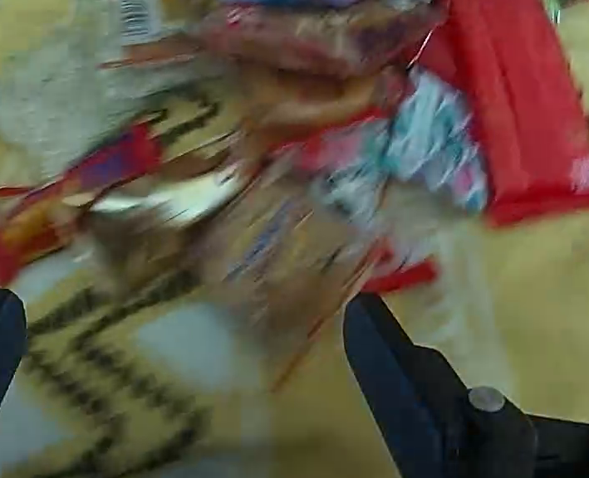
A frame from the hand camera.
The long red wrapper seen at <520, 102> — depth, in meters? Reply in plain English. Answer: About 0.183 m from the camera.
At what distance from the camera does point <534, 317> appear, in meters? Reply in plain English. Answer: About 0.154 m.
In this image, is point <514, 201> over 0.08 m away from the camera? Write 1 for yes and 0 for no. Answer: 1
What is the Euclidean distance between the long red wrapper seen at <520, 102> and point <87, 290>, in meters? Reply in plain English. Answer: Roughly 0.177 m in a straight line.
How far would I have to move to get from point <125, 120> to point <156, 141> in a straight line, in meters? Reply in plain English. Answer: approx 0.020 m
Camera-to-point <537, 226> range, in meters? Reply in plain English. Answer: The camera is 0.175 m from point <537, 226>.
